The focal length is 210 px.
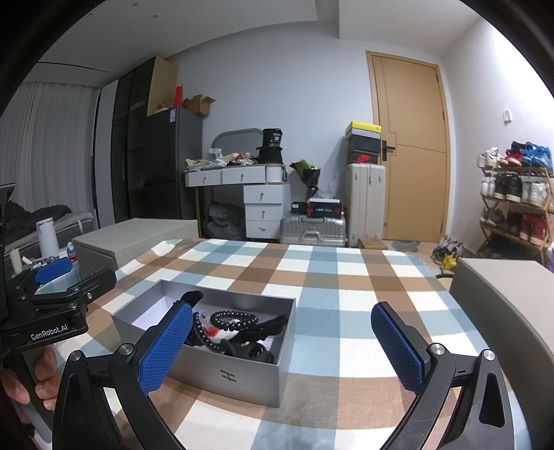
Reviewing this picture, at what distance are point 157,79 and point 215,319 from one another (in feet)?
9.181

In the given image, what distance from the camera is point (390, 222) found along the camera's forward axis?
6.568 feet

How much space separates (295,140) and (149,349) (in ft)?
7.023

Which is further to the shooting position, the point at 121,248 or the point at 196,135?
the point at 196,135

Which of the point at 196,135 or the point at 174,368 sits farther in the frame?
the point at 196,135

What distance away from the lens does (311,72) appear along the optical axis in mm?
1685

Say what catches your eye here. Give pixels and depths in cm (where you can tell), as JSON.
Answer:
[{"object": "open grey box", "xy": [242, 374], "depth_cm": 13.6}, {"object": "black bead bracelet", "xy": [235, 320]}, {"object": "checked tablecloth", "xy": [346, 284], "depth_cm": 36.5}]

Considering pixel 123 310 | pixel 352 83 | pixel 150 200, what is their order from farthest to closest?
pixel 150 200 > pixel 352 83 > pixel 123 310

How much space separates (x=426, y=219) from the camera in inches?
74.43

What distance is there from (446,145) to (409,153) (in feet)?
1.618

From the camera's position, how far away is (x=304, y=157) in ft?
6.454

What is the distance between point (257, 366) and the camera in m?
0.131

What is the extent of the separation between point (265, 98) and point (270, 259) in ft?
6.728

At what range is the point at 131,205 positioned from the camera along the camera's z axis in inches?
81.36

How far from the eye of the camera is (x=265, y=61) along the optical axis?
5.652 feet

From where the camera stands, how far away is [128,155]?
188.9 centimetres

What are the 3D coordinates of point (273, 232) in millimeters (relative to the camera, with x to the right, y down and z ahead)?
(-82, -66, 1787)

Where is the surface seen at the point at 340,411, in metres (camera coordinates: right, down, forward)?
(0.049, 0.148, 0.136)
